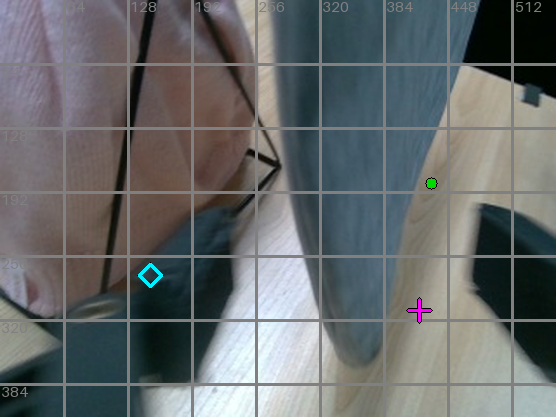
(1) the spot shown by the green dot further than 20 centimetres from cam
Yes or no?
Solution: Yes
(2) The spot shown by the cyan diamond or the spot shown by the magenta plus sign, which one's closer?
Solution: The spot shown by the cyan diamond
